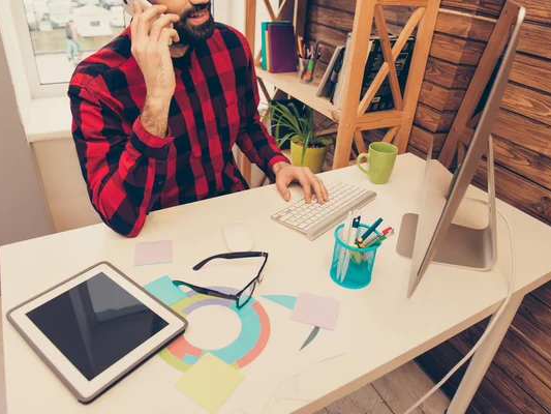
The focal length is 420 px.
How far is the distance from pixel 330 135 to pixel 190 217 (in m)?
1.17

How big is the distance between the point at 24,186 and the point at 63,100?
646mm

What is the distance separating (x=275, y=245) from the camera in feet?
3.11

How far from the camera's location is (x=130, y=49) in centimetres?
100

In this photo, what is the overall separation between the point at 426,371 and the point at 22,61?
2.26 meters

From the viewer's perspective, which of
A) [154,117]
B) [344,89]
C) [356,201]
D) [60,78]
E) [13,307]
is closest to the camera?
[13,307]

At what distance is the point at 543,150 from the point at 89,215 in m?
1.94

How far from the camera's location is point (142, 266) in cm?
86

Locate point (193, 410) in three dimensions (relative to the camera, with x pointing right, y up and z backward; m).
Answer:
(-0.12, -0.29, -0.60)

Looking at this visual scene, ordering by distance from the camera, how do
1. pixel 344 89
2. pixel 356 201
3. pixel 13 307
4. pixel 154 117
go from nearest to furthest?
pixel 13 307 < pixel 154 117 < pixel 356 201 < pixel 344 89

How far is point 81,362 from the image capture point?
0.64m

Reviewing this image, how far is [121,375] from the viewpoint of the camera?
63cm

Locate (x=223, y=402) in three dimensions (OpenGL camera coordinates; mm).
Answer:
(-76, -287, -616)

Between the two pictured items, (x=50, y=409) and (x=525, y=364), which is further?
(x=525, y=364)

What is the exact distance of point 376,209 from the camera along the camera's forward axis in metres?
1.12

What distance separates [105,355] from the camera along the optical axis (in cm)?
66

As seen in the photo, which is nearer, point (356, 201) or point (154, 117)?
point (154, 117)

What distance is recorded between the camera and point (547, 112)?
3.62 ft

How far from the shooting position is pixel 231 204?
109 centimetres

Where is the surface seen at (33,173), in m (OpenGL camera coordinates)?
(-0.97, 0.14, -1.68)

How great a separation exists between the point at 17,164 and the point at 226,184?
92cm

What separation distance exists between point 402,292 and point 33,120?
5.98 feet

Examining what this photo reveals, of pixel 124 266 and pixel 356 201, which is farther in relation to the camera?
pixel 356 201
